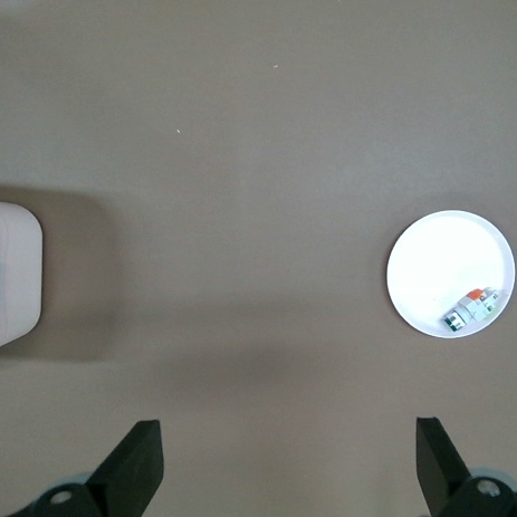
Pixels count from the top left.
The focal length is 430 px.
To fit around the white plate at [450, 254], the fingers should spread 182 millimetres.
